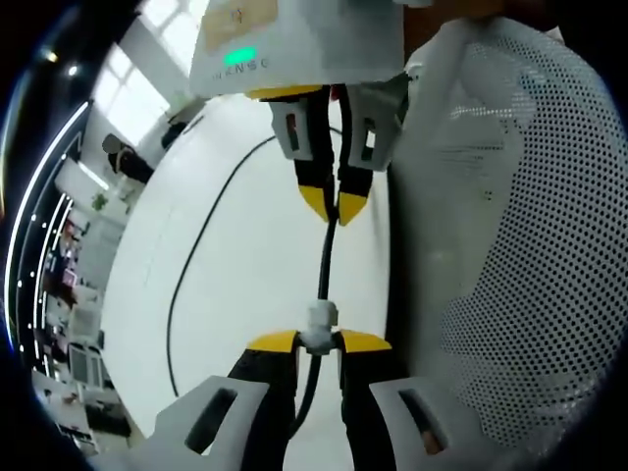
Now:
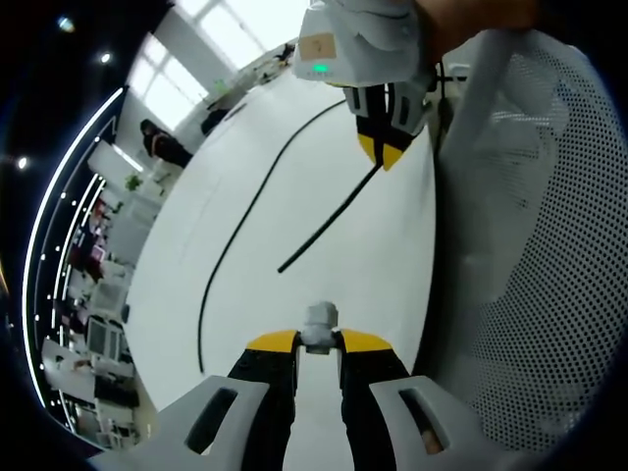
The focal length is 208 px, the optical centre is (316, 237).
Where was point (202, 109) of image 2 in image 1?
[163, 122]
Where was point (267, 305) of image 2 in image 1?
[229, 323]
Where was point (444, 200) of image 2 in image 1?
[401, 200]
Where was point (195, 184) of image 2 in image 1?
[156, 201]
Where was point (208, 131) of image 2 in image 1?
[168, 145]
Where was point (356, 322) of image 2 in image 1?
hidden
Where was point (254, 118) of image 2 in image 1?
[212, 129]
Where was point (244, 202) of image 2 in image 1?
[201, 218]
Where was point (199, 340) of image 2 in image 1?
[171, 362]
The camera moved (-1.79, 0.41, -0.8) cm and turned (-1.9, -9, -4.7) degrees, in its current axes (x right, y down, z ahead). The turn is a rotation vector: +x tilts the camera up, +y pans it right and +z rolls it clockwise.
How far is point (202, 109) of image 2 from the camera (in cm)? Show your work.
Match in image 1: (163, 122)
Lens distortion: too large to triangulate
Estimated depth ≈ 234.3 cm
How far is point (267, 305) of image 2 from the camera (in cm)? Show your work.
Match in image 1: (229, 323)
Lens distortion: too large to triangulate
Estimated depth ≈ 28.5 cm
